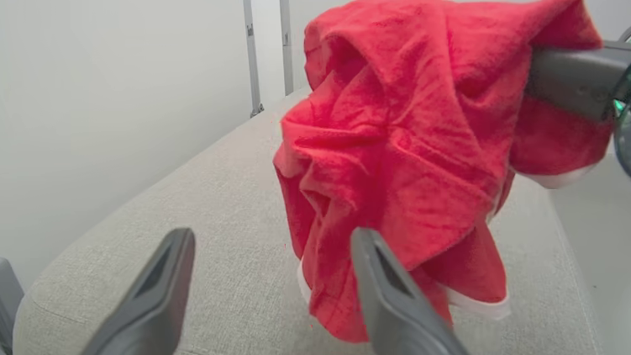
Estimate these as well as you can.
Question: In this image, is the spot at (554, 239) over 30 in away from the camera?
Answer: No.

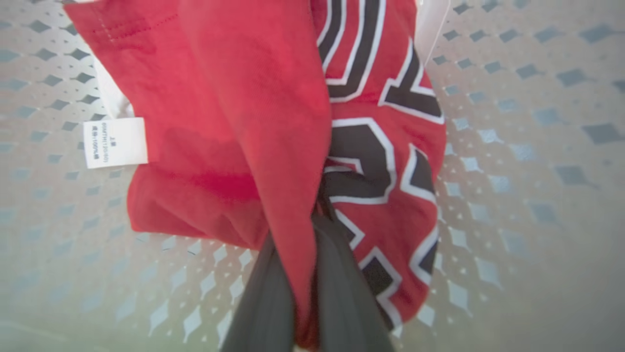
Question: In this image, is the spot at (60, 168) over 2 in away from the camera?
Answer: Yes.

